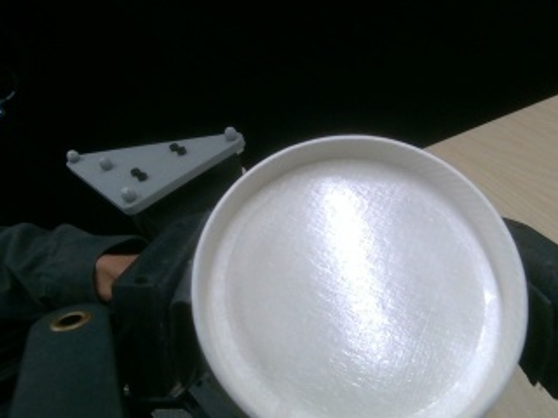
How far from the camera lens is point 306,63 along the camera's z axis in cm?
78.9

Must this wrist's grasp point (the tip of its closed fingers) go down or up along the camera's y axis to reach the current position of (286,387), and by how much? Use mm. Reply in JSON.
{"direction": "down", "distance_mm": 29}

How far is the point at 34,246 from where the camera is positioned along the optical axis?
0.34 meters

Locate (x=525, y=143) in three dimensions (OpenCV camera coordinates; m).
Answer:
(0.273, -0.073, 0.398)

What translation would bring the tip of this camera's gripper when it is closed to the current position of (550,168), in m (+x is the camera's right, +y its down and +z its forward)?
(0.252, -0.047, 0.244)

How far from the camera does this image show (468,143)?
1.436ft

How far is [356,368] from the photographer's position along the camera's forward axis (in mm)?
75

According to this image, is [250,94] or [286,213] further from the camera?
[250,94]

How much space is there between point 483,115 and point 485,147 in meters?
0.57

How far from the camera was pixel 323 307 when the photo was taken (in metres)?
0.08

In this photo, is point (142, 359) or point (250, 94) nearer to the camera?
point (142, 359)

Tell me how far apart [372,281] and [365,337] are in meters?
0.01

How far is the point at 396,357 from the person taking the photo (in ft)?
0.25

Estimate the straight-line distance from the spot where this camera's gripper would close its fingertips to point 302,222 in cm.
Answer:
2.8

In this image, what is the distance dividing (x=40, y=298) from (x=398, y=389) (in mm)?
330

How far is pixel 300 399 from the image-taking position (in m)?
0.07

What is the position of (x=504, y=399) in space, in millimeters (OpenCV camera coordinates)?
(140, 119, 224)

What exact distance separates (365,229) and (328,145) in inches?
0.85

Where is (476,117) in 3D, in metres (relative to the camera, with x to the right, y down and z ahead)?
(0.490, -0.227, 0.901)

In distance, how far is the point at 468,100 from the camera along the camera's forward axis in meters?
0.87

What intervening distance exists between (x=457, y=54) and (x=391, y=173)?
34.36 inches

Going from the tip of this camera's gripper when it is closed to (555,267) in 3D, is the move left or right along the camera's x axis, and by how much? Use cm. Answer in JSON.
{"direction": "right", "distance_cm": 3.8}

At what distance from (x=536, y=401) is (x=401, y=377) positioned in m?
0.21

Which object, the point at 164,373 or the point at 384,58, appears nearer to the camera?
the point at 164,373

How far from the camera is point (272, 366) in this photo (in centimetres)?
7.6
